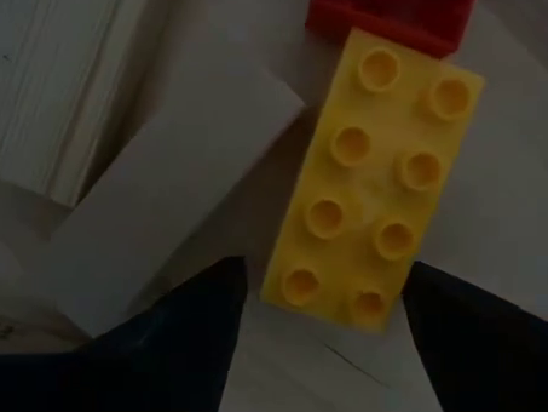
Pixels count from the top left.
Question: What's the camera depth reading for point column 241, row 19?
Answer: approx. 9.4 cm

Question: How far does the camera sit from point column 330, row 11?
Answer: approx. 7.9 cm

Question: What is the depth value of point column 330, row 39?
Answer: approx. 9.4 cm

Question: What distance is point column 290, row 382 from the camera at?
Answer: approx. 10.9 cm

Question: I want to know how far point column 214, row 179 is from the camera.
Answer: approx. 8.5 cm

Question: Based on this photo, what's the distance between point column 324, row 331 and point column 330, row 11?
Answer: approx. 7.9 cm

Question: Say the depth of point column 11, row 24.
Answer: approx. 9.4 cm

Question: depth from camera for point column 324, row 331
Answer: approx. 10.7 cm

